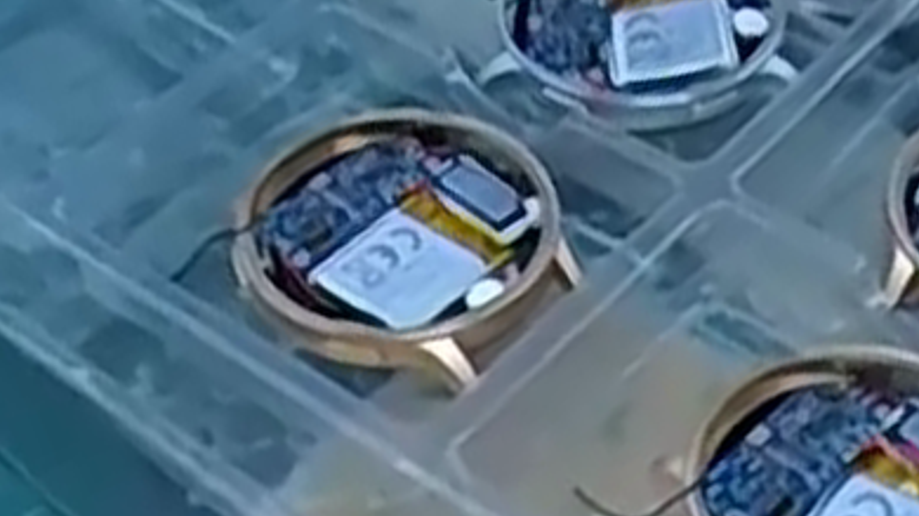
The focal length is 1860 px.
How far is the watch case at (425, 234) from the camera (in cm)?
25.8
